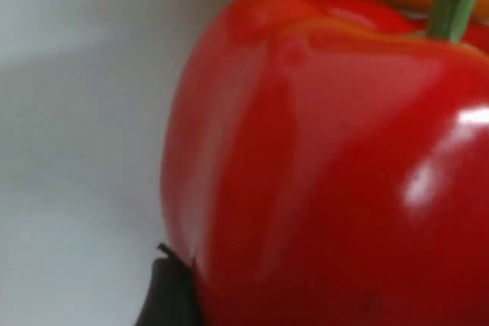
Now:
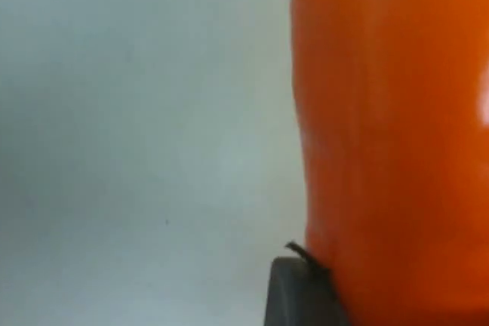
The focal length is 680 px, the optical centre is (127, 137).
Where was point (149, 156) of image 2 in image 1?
out of view
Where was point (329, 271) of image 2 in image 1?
on the gripper
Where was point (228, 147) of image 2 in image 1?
out of view
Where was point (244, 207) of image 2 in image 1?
out of view
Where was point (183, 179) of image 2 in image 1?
out of view
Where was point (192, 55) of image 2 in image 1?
out of view
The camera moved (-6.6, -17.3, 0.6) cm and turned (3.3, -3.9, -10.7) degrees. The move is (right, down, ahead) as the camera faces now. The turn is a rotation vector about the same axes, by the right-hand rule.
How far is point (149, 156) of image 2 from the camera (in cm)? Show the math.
Same point in image 1: out of view, so can't triangulate
Estimated depth ~ 15.3 cm
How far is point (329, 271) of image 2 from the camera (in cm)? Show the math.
Same point in image 1: it moves with the camera, so can't triangulate
Estimated depth ~ 10.0 cm
